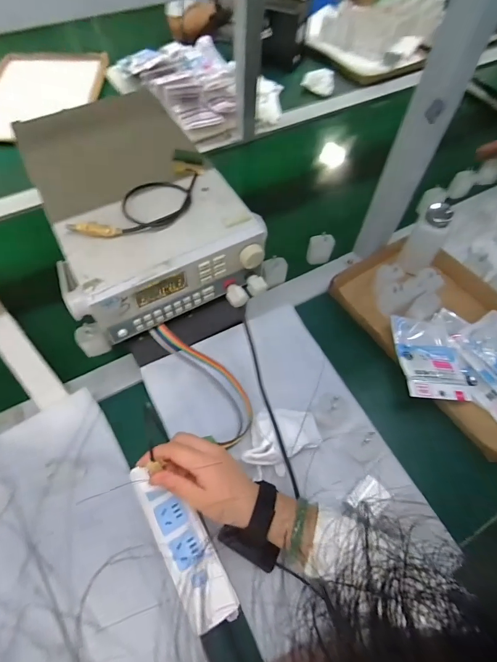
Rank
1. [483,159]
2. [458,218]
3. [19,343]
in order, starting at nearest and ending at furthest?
1. [19,343]
2. [458,218]
3. [483,159]

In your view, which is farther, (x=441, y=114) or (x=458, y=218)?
(x=458, y=218)

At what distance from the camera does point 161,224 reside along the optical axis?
42.5 cm

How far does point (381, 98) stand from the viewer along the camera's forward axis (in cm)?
89.0

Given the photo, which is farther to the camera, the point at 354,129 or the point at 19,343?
the point at 354,129

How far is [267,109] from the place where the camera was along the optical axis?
91.8 cm

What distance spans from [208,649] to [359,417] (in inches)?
12.64

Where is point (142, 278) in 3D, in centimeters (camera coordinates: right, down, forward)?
(-11.4, -5.6, 38.9)

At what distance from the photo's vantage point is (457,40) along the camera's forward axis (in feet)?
1.224

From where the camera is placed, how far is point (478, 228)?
70.5 cm

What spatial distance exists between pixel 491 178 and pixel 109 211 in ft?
2.790

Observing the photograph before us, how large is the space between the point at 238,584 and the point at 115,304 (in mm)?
354

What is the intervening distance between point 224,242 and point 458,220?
566mm

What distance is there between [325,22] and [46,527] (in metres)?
1.384

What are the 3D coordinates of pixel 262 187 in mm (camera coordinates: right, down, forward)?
(41, -424, 1079)

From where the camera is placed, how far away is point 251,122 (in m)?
0.831

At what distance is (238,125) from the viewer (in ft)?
2.759

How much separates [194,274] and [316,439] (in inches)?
10.68

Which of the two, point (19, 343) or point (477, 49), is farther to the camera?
point (19, 343)

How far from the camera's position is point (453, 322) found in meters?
0.599

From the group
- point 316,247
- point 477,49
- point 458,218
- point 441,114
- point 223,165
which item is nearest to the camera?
point 477,49

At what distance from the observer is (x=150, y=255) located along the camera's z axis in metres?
0.399

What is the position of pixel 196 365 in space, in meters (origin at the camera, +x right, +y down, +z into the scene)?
(-0.072, 0.047, 0.501)
